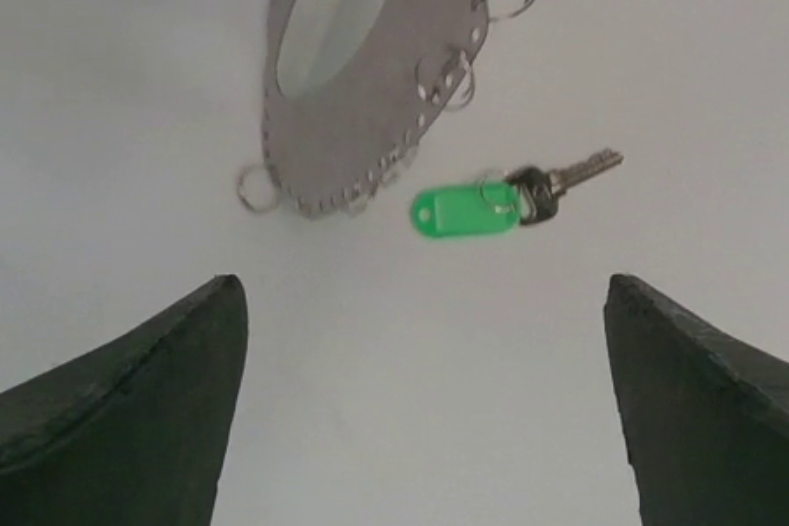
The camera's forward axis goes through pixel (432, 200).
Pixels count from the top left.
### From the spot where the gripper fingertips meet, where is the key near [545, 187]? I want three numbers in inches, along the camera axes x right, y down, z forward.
2.0, -0.9, 7.1

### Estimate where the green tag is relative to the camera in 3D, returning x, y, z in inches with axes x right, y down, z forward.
0.4, 0.2, 13.2

